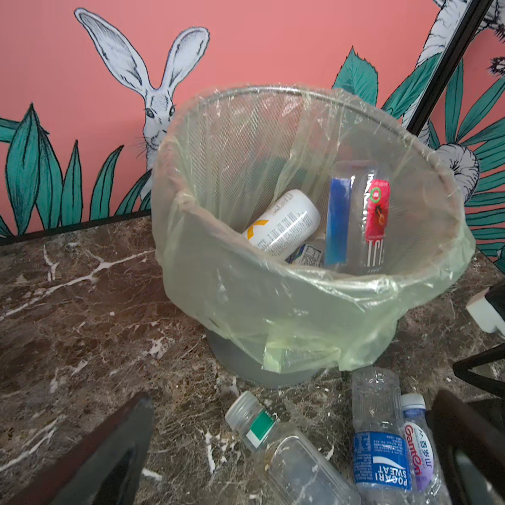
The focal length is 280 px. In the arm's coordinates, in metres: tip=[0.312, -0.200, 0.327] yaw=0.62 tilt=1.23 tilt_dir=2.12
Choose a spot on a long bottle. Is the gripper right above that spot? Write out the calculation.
Long bottle: at (304, 481)
Spot straight below the gripper: (232, 496)
Gap right in the picture: about 0.069 m
Gap up in the picture: about 0.009 m
Picture right, in the arm's axes = (cos(yaw), sin(yaw)) = (cos(0.62), sin(0.62)) = (0.814, 0.581)
Picture up, in the arm's axes = (-sin(yaw), cos(yaw)) = (-0.581, 0.814)
Move = gap right * picture right + gap up * picture up = 0.069 * (0.814, 0.581) + 0.009 * (-0.581, 0.814) = (0.051, 0.047) m
New position = tip + move = (0.312, -0.200) + (0.051, 0.047) = (0.363, -0.153) m
Distance to move = sqrt(0.051^2 + 0.047^2) = 0.069 m
Lined up (within 0.02 m)? 0.069 >= 0.02, so no
